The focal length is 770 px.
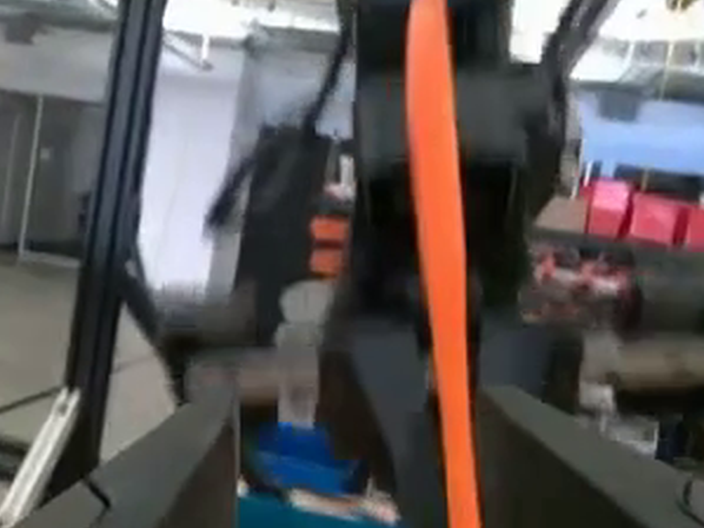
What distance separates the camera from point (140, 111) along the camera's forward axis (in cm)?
70.0

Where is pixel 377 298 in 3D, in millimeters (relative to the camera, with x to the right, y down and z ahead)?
(8, 11, 244)

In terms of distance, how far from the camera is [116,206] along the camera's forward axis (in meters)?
0.695

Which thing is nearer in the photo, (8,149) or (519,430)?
(519,430)

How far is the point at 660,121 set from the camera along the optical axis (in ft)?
15.296

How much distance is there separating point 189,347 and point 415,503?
9.3cm

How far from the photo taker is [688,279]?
23.5 centimetres

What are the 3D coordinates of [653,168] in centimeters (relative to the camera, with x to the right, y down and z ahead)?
(176.3, -56.0, 466.5)

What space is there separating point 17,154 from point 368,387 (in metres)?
5.118

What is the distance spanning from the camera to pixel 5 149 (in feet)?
15.675

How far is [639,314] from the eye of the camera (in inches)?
9.56

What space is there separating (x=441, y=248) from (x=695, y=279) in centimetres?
9.7

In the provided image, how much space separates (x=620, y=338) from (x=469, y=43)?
0.109 meters

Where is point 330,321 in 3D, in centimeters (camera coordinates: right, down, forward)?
(-0.7, 1.8, 23.7)

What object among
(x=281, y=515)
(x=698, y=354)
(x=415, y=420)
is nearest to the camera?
(x=415, y=420)

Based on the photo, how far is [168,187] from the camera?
15.283 feet

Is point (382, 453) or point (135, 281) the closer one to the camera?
point (382, 453)

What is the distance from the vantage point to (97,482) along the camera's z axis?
0.071 metres

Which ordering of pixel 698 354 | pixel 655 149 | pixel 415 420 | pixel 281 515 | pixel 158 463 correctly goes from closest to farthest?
1. pixel 158 463
2. pixel 415 420
3. pixel 698 354
4. pixel 281 515
5. pixel 655 149

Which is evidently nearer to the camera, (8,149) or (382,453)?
(382,453)

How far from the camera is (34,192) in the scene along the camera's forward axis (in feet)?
15.753
